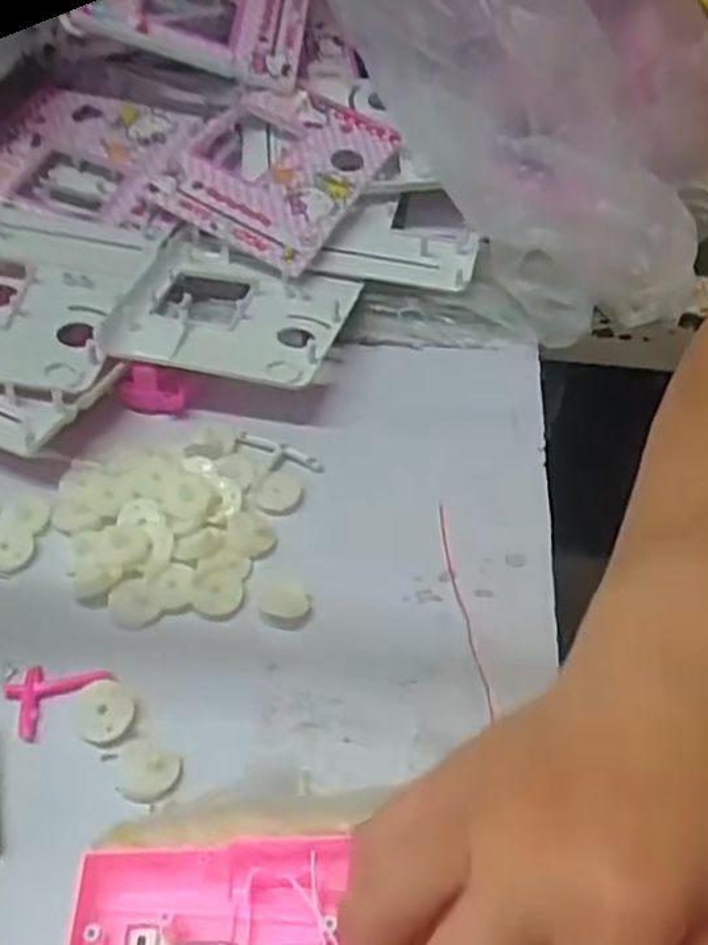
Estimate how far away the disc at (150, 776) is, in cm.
33.4
